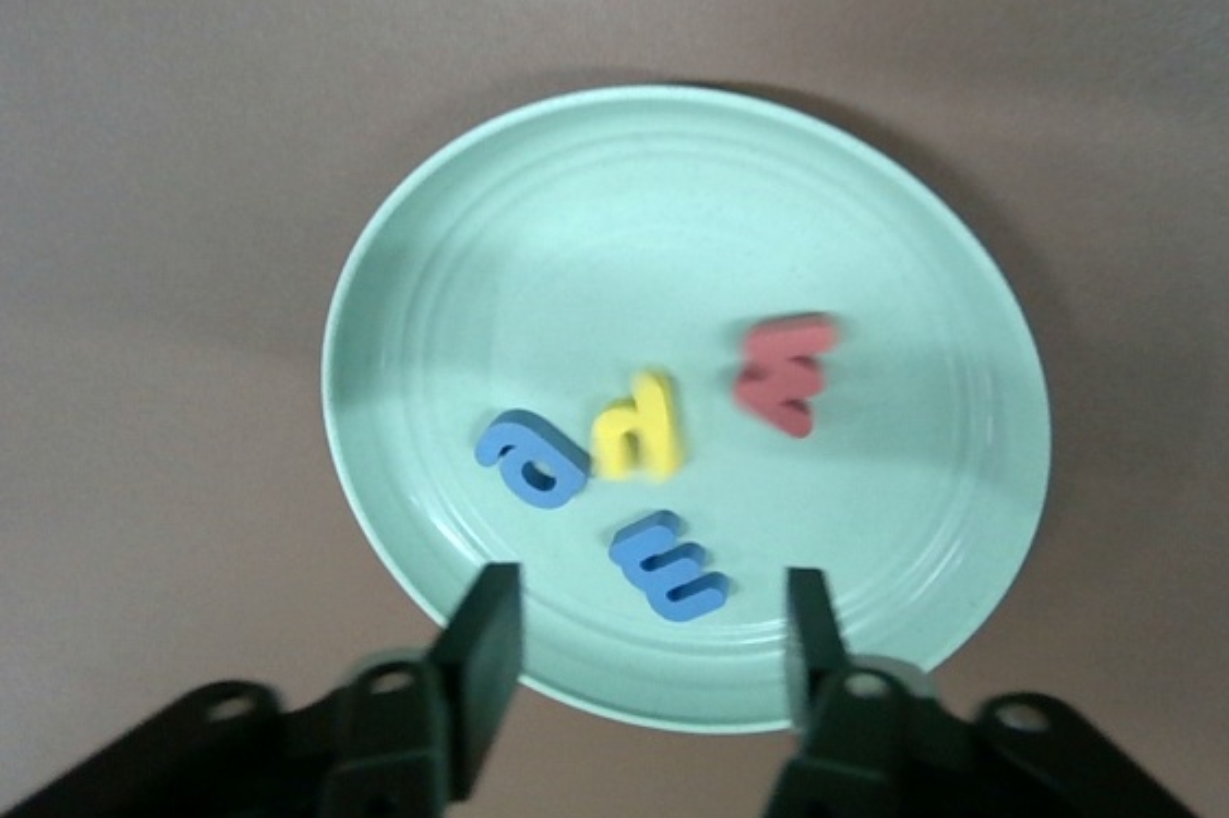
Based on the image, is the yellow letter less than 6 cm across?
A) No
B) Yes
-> B)
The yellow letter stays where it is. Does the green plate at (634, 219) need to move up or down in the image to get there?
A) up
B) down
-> B)
